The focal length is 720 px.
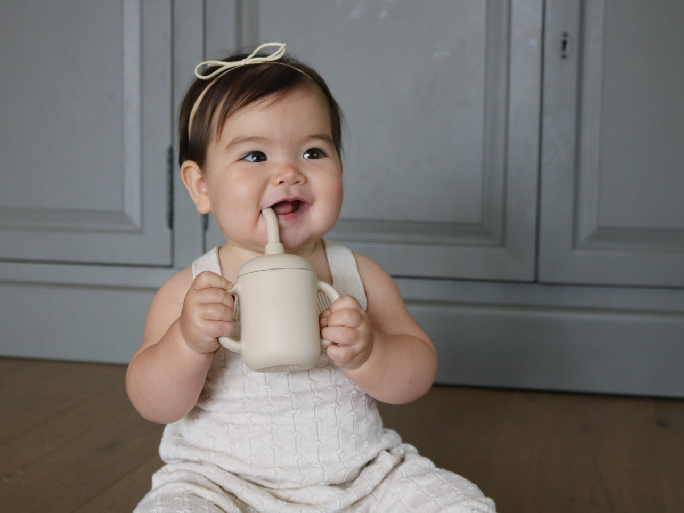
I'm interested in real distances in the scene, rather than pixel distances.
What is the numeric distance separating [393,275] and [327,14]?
1.59 feet

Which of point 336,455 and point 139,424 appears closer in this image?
point 336,455

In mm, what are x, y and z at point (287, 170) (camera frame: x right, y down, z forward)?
(-50, -79, 670)

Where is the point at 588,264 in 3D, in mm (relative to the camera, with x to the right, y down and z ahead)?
(430, 14, 1256)

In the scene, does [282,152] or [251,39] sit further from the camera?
[251,39]

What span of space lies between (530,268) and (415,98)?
362 mm

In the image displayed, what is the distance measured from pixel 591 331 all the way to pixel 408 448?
63cm

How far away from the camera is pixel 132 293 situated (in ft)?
4.69

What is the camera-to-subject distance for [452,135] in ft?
4.19

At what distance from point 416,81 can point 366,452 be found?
0.75m

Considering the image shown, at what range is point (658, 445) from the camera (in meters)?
1.05

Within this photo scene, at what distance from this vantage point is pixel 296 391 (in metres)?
0.72

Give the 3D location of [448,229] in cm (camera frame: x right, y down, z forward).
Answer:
(19, -5, 130)

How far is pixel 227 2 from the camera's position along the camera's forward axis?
1.32m

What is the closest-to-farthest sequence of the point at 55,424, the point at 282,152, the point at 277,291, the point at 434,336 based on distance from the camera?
the point at 277,291, the point at 282,152, the point at 55,424, the point at 434,336

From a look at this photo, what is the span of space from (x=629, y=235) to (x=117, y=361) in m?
1.00

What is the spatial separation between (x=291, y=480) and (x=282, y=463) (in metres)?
0.02

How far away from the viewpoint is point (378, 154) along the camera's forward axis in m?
1.30

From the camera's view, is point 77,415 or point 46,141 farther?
point 46,141

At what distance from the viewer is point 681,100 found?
3.94ft

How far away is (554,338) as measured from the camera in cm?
129

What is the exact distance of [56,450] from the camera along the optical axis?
1018mm

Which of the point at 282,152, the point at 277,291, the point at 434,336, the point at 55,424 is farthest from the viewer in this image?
the point at 434,336
